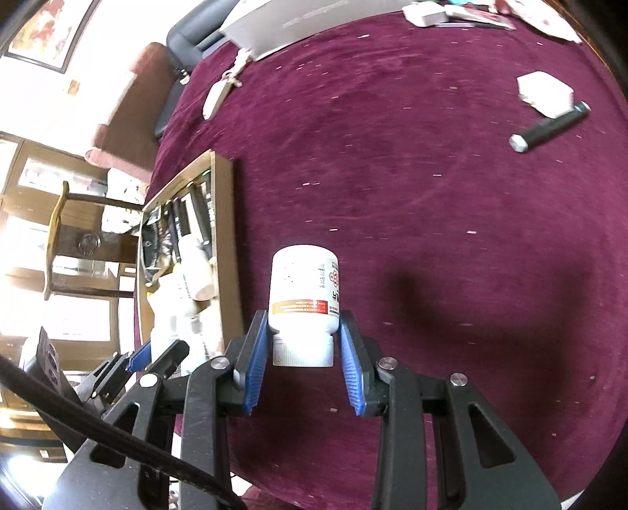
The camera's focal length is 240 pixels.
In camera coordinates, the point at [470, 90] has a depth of 14.6 centimeters.
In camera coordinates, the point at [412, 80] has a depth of 17.9 centimeters.
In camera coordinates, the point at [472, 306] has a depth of 14.0 centimeters.
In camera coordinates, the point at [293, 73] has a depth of 26.3 centimeters.
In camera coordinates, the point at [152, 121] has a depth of 106.9 centimeters.
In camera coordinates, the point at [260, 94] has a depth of 29.0 centimeters.
